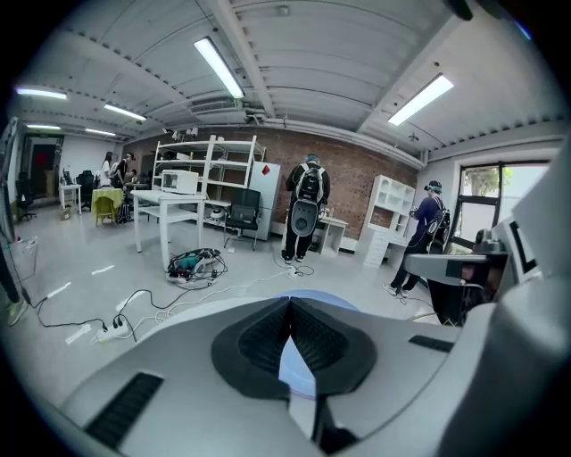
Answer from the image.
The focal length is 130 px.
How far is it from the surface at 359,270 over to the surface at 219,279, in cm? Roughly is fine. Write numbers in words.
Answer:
two hundred seventeen centimetres
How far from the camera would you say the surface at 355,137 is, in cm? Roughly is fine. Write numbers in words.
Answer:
two hundred twenty centimetres
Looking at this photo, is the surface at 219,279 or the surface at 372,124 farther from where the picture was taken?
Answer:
the surface at 372,124
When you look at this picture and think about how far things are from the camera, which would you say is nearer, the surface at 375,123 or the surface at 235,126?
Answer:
the surface at 375,123
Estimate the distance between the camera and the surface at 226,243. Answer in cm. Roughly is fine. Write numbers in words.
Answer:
two hundred twelve centimetres
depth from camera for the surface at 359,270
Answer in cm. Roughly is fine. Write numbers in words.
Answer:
two hundred sixteen centimetres
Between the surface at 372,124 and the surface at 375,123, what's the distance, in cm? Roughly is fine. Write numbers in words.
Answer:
seven centimetres
